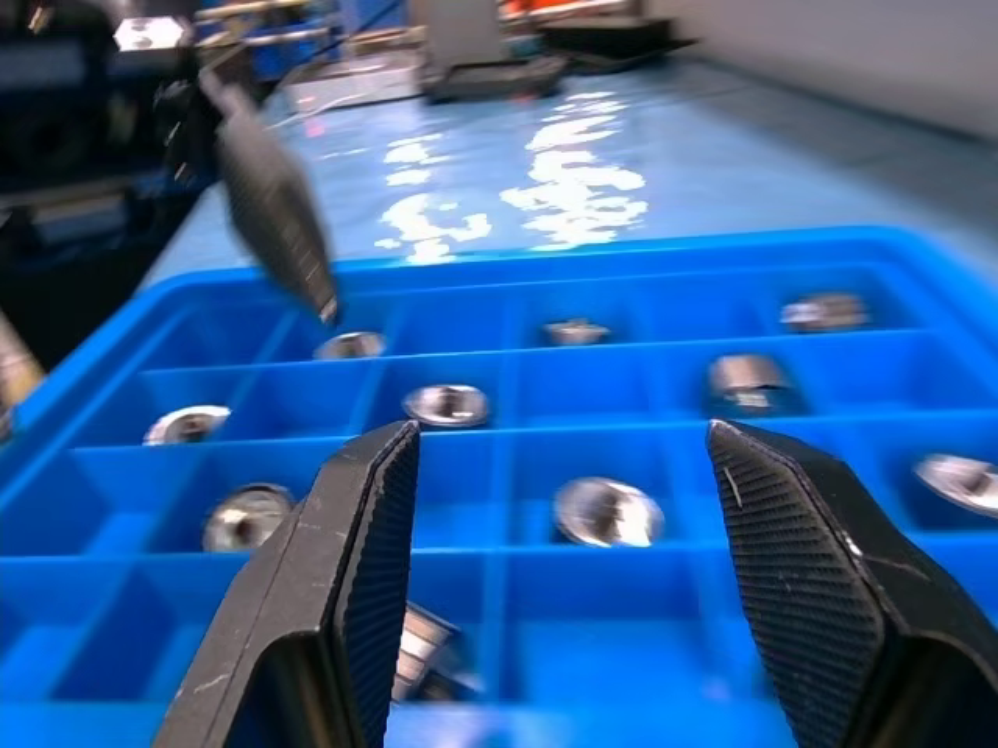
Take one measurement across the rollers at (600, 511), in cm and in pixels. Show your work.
Physical size: about 3.3 cm
Endpoints: (554, 511), (661, 511)
Apparent size = 661 - 554 = 107 px
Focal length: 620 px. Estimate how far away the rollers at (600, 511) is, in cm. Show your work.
Depth = focal length * physical size / apparent size = 620 * 3.3 / 107 = 19.1 cm
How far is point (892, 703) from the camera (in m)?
0.061
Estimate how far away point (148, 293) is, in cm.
28.2
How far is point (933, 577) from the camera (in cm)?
6.3
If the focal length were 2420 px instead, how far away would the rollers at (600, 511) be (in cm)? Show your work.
Depth = focal length * physical size / apparent size = 2420 * 3.3 / 107 = 74.6 cm
